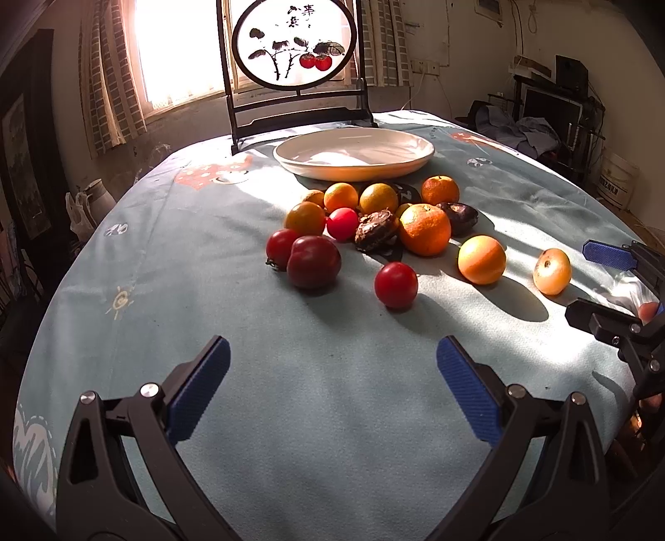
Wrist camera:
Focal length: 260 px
Nearer to camera: the spot at (414, 140), or the blue-clothed worktop at (312, 416)?
(A) the blue-clothed worktop at (312, 416)
(B) the spot at (414, 140)
(A) the blue-clothed worktop at (312, 416)

Nearer to camera: the spot at (256, 188), or the spot at (308, 128)?
(A) the spot at (256, 188)
(B) the spot at (308, 128)
(A) the spot at (256, 188)

Nearer to camera: the spot at (240, 115), or the spot at (285, 316)?
(A) the spot at (240, 115)
(B) the spot at (285, 316)
(B) the spot at (285, 316)

